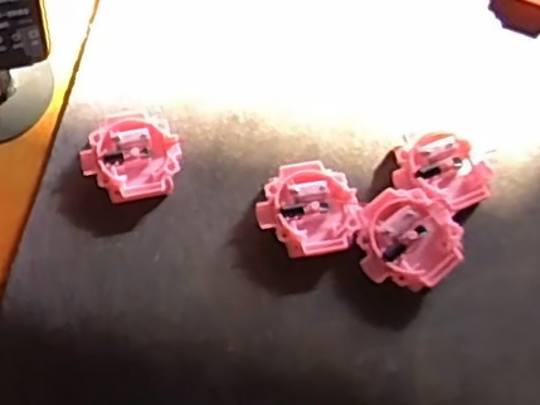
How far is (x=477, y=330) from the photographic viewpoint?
0.422 meters

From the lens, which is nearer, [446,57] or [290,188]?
[290,188]

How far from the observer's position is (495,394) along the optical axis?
0.407m

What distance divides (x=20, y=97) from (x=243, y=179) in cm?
14.4

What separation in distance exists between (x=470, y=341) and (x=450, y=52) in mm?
210

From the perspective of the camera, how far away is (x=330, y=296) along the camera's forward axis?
16.05 inches

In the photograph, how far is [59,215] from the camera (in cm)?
39.4

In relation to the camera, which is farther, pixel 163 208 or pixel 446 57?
pixel 446 57

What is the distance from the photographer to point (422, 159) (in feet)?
1.438

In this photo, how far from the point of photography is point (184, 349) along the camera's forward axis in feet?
1.261

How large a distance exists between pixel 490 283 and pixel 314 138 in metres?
0.124

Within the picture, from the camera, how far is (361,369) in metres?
0.400

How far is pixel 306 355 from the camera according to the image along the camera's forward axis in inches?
15.54

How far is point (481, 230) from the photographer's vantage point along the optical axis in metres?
0.447

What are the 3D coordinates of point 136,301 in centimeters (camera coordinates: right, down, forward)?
(-7.2, 5.3, 38.5)

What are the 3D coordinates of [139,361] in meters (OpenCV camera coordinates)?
(-0.070, 0.084, 0.382)

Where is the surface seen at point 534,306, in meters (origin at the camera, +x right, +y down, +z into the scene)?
(0.137, 0.055, 0.433)

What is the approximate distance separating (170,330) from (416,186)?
15.9cm

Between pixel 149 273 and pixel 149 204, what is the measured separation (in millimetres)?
41

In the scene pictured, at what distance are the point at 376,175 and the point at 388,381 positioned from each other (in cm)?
11.7
